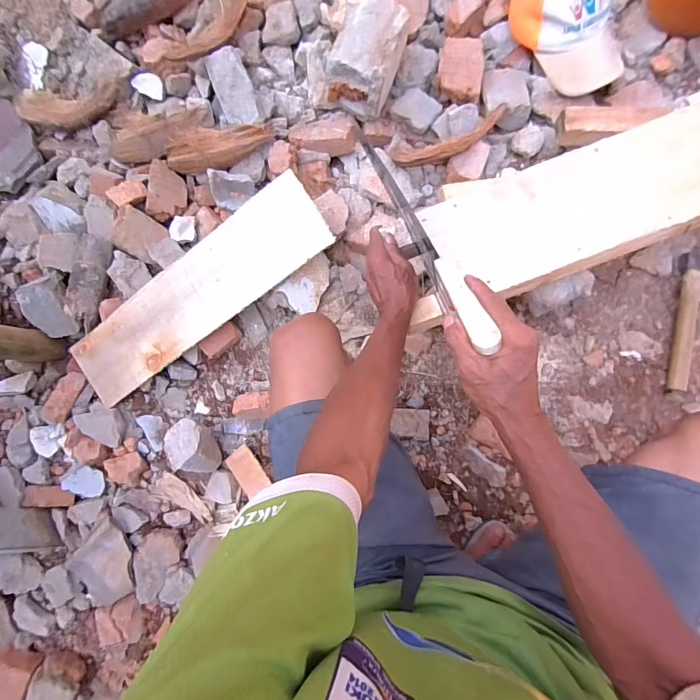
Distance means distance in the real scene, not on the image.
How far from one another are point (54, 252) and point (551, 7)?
1060mm

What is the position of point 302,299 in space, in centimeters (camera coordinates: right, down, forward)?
(-9.1, -9.8, 75.7)

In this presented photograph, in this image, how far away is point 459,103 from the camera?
0.786 m

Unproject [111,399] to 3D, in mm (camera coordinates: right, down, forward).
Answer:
(-492, 102, 812)

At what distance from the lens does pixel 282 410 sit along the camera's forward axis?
491 mm

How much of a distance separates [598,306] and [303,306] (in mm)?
557

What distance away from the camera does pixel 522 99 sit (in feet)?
2.498

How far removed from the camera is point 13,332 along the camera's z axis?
2.552 ft

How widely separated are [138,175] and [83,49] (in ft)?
0.962

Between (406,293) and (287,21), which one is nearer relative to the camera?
(406,293)

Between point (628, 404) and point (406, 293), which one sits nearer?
point (406, 293)

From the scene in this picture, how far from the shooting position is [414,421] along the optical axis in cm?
74.4

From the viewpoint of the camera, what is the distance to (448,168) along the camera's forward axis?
31.09 inches

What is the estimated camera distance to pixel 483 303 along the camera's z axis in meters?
0.374

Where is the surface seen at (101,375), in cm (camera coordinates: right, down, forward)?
(-50.8, 5.3, 80.6)

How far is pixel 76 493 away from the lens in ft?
2.681

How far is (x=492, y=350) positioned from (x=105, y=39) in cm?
104.3

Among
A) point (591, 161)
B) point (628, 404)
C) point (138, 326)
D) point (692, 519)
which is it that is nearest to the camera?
point (692, 519)

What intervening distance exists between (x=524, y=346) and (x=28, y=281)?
3.208 ft

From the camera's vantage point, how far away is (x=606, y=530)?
1.092 feet

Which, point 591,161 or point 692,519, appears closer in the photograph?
point 692,519

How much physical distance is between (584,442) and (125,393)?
2.934 feet

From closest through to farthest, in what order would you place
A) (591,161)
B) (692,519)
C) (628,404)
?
1. (692,519)
2. (591,161)
3. (628,404)
